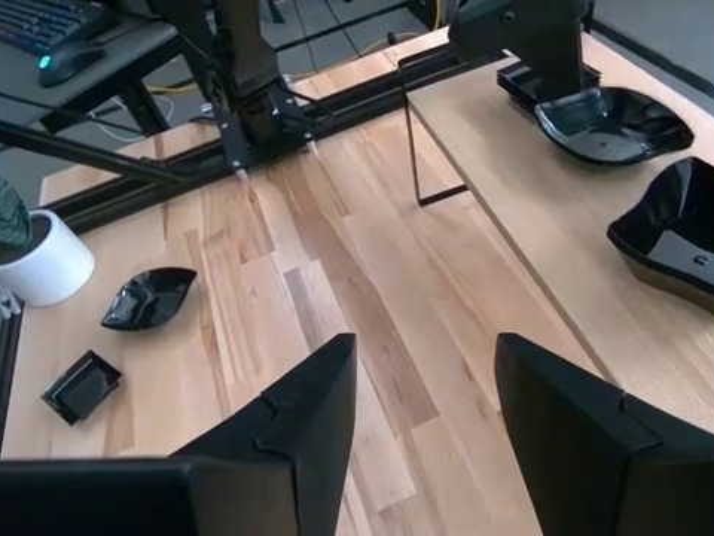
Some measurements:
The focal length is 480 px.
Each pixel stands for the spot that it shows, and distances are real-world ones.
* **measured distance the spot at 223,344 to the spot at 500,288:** 295 mm
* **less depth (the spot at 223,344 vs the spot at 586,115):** the spot at 586,115
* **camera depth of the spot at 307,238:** 592 mm
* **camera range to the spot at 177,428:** 467 mm
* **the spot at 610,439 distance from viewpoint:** 59 mm
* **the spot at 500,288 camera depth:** 482 mm
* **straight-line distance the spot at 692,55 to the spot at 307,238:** 2275 mm
